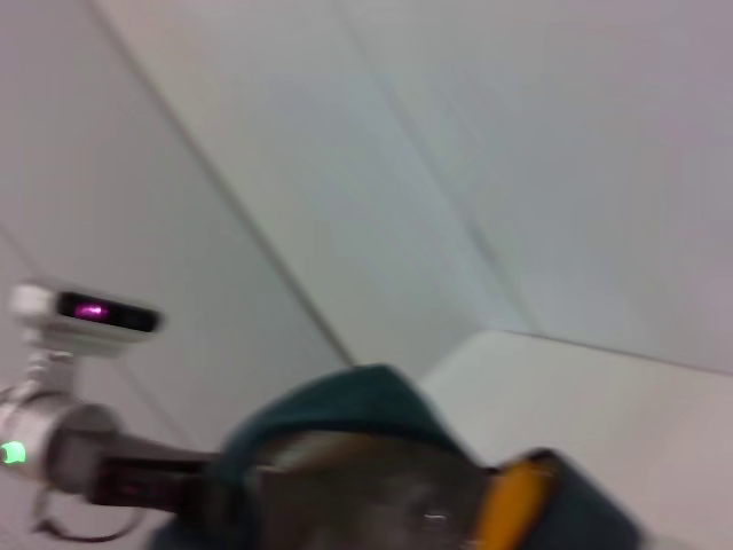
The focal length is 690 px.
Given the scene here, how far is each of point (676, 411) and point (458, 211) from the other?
26.6 cm

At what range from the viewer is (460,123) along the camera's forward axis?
585 millimetres

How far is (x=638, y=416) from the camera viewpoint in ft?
1.856

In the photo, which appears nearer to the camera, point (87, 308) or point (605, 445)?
point (87, 308)

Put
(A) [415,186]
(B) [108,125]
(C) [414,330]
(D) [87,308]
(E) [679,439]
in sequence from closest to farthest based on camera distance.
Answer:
(D) [87,308], (E) [679,439], (A) [415,186], (C) [414,330], (B) [108,125]

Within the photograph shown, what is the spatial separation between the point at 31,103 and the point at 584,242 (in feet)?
3.555

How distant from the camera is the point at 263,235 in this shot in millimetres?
1292

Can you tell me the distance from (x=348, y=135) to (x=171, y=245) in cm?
73.1

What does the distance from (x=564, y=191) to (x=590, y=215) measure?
2.8cm

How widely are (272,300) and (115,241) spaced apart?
324mm

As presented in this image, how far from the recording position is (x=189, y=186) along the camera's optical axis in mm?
1356

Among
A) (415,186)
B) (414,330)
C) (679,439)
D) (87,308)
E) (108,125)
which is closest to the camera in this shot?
(87,308)

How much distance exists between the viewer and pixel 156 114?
1321mm

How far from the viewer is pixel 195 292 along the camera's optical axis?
54.89 inches

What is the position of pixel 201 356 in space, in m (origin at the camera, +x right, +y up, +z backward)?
(-0.355, -0.162, -1.423)

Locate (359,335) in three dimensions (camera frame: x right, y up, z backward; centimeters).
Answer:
(-2.7, -10.1, -120.9)

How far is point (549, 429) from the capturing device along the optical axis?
0.615 meters

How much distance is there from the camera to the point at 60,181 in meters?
1.291

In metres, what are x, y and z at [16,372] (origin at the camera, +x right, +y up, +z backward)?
(-0.676, -0.180, -1.323)

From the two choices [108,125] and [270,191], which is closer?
[270,191]

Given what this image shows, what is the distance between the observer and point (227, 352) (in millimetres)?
1435

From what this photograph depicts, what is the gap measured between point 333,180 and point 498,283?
0.253 metres
